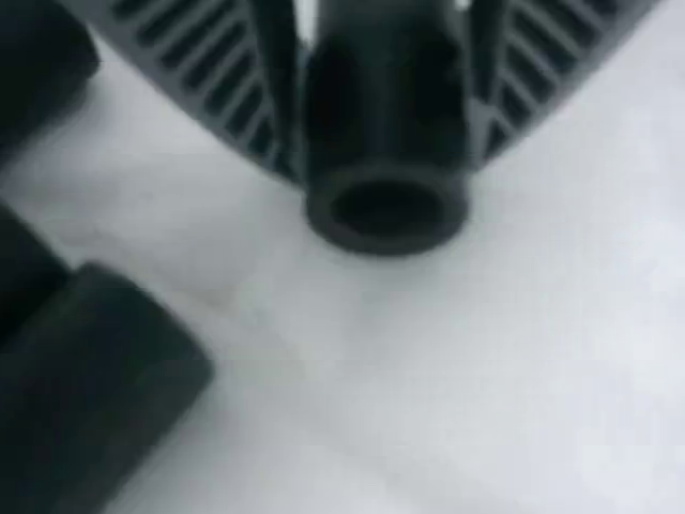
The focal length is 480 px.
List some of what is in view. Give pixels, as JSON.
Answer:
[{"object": "sleeve", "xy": [386, 161]}]

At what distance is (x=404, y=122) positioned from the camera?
0.099 m
